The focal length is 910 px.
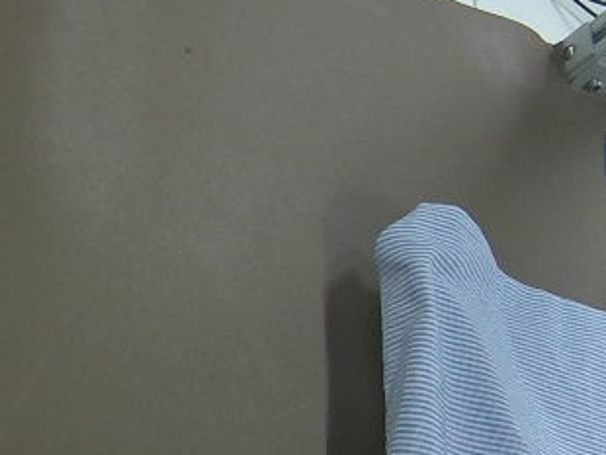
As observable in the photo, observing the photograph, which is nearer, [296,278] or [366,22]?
[296,278]

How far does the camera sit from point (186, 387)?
13.82 inches

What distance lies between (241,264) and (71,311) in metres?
0.08

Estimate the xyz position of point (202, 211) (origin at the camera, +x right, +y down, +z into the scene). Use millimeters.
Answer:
(-44, -7, 396)

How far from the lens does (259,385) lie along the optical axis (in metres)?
0.37

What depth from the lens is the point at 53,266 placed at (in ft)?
1.13

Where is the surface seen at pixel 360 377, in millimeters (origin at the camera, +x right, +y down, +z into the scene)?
(25, 66, 400)

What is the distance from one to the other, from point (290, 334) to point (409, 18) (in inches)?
9.11

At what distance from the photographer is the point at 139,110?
0.40 meters

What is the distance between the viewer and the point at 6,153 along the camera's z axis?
35.6cm

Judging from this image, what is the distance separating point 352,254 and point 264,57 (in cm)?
11.1

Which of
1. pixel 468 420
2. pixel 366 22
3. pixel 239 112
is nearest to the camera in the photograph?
pixel 468 420

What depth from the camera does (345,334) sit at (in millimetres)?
407

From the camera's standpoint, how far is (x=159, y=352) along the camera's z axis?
1.154ft

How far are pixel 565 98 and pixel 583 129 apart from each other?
22mm

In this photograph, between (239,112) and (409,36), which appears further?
(409,36)

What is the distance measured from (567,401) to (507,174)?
0.13 metres

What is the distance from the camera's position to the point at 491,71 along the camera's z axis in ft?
1.82

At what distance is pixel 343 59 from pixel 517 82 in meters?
0.13

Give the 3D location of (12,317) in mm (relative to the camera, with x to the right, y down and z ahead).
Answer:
(-107, 33, 326)

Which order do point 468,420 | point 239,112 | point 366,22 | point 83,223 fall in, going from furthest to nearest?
1. point 366,22
2. point 239,112
3. point 468,420
4. point 83,223

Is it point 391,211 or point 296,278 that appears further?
point 391,211

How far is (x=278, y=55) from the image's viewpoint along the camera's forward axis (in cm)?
46.6
